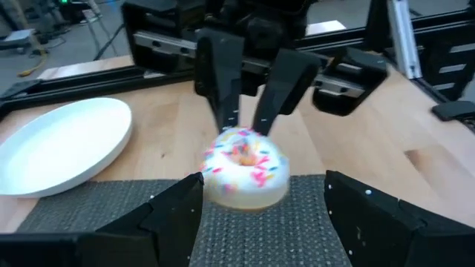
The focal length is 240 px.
The estimated depth of the pink-sprinkled white donut from the camera is 4.0 inches.
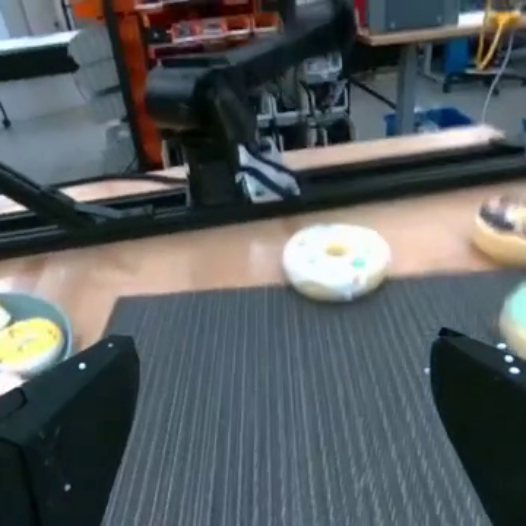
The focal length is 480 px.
The estimated depth of the white donut located at 335,254 from the camera is 14.1 inches.
